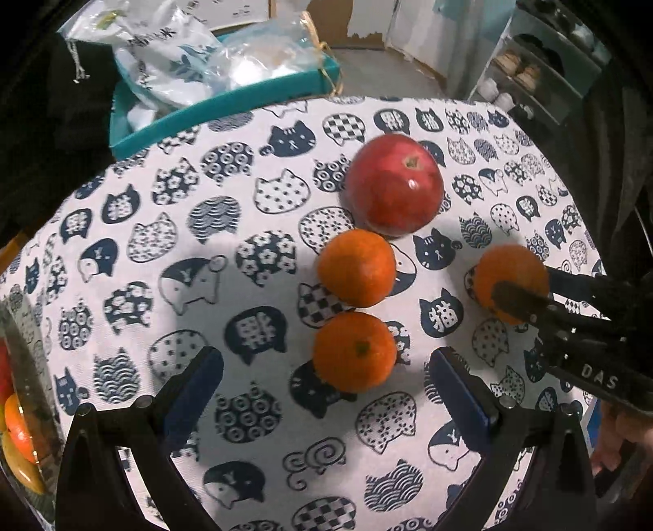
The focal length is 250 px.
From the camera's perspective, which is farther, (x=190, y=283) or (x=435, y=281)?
(x=435, y=281)

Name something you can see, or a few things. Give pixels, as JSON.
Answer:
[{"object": "glass bowl", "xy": [31, 367]}]

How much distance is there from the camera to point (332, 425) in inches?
5.17

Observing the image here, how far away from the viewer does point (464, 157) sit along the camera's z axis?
0.222 metres

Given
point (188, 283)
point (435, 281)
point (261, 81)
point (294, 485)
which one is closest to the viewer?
point (294, 485)

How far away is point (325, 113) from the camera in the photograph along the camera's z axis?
0.192 meters

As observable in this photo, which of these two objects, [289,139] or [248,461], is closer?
[248,461]

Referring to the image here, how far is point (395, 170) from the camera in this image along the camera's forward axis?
134 millimetres

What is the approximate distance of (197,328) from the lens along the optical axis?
0.138 m

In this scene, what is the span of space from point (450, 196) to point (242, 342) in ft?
0.692

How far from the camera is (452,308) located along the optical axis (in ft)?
0.553

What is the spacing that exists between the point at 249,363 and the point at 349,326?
0.215 ft

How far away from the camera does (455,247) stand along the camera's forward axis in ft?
0.617

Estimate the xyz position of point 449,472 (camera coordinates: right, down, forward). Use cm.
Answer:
(8.5, 13.3, 11.5)

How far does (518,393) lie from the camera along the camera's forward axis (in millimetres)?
139

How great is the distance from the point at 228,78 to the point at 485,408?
424 millimetres

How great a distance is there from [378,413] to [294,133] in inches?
8.59

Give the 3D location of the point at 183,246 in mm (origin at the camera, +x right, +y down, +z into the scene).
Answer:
(-97, -20, 152)
